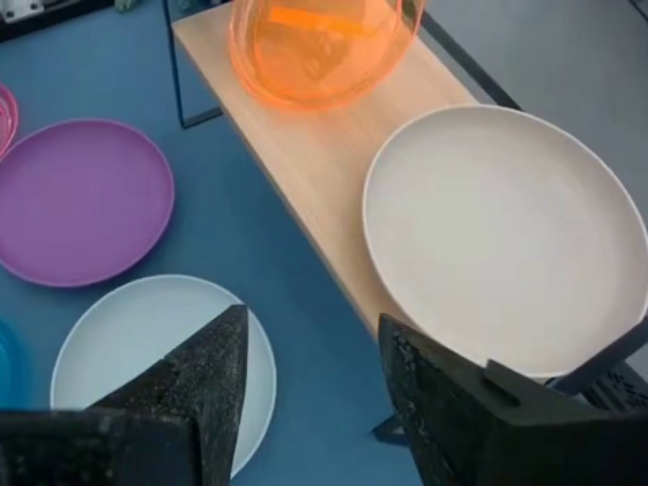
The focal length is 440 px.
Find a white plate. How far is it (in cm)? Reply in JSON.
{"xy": [508, 242], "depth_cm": 32.6}
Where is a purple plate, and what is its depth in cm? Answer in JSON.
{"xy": [76, 207], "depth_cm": 46.2}
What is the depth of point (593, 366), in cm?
25.7
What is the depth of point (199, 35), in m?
0.384
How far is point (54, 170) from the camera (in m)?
0.473
